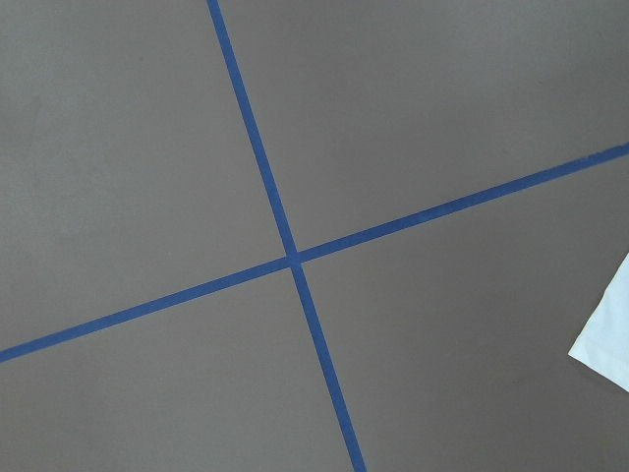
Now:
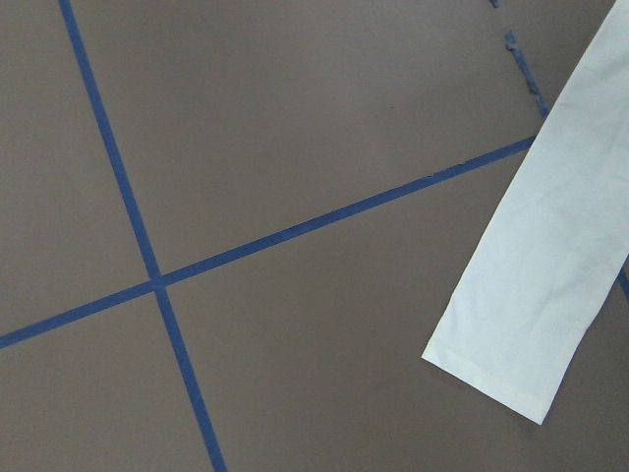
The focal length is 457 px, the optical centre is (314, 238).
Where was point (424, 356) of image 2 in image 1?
[571, 353]
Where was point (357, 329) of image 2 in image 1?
[497, 320]
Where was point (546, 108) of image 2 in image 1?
out of view
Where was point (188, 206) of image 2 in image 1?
[324, 184]
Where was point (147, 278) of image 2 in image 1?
[284, 254]
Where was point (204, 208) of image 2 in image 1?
[340, 187]
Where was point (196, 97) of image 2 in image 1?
[334, 74]
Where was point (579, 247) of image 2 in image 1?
out of view
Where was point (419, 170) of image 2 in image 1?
[572, 151]
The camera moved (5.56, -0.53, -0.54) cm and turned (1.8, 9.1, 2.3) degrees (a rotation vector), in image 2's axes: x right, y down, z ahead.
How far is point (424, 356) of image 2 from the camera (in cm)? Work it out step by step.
Match in image 1: (571, 353)
Lens distortion: small
With the camera's turn undone = (571, 353) rotated by (-1.8, -9.1, -2.3) degrees = (488, 351)
Parallax in x = 488 - 424 = 64 px
Pixels from centre = 488 - 314 = 174 px
Depth = (focal length * move right - pixels from centre * move ahead) / parallax = (457 * 5.56 - 174 * (-0.54)) / 64 = (2540.92 - (-93.96)) / 64 = 2634.88 / 64 = 41.2 cm
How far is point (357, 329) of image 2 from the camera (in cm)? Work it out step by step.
Match in image 1: (497, 320)
Lens distortion: small
With the camera's turn undone = (497, 320) rotated by (-1.8, -9.1, -2.3) degrees = (421, 325)
Parallax in x = 421 - 357 = 64 px
Pixels from centre = 421 - 314 = 107 px
Depth = (focal length * move right - pixels from centre * move ahead) / parallax = (457 * 5.56 - 107 * (-0.54)) / 64 = (2540.92 - (-57.78)) / 64 = 2598.7 / 64 = 40.6 cm
